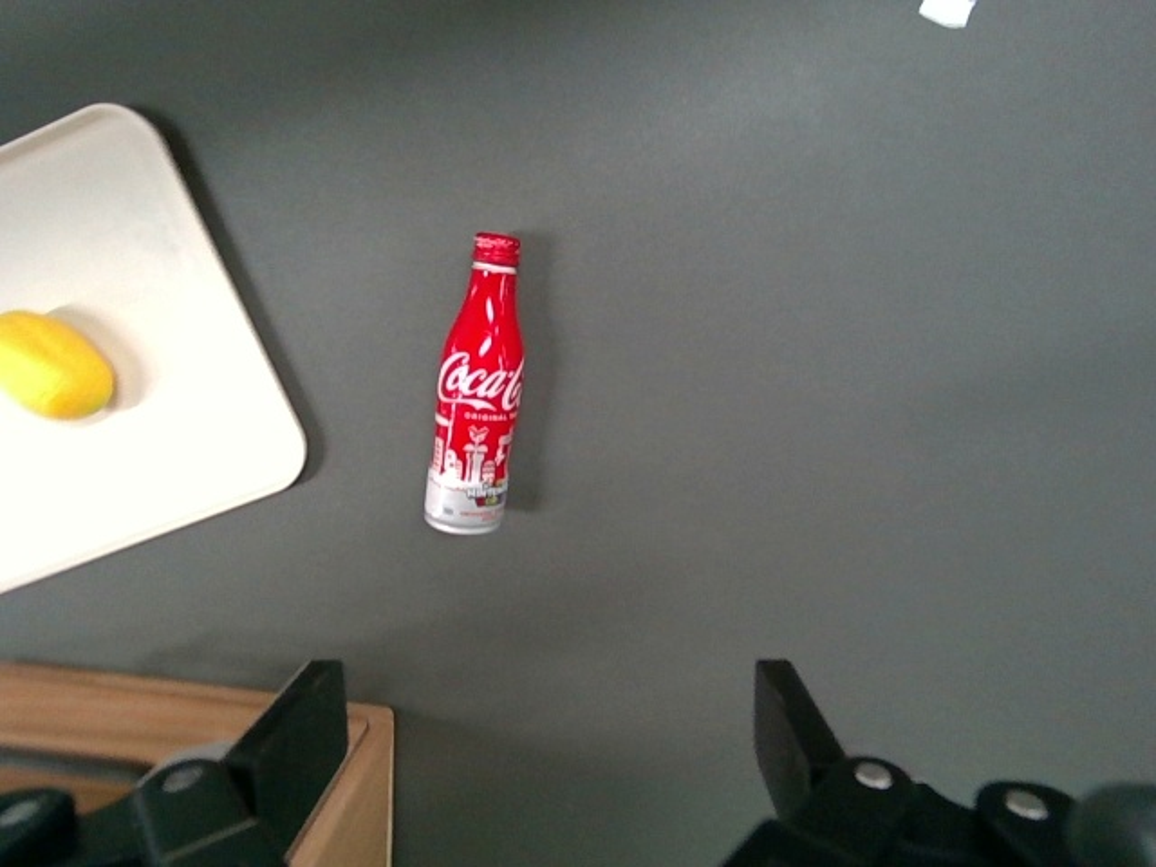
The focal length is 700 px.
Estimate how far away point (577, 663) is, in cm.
51.4
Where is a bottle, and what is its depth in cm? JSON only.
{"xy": [479, 378], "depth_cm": 41.7}
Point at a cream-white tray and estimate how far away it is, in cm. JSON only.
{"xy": [105, 244], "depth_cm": 45.8}
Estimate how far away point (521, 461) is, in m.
0.480
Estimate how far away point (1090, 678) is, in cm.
49.5
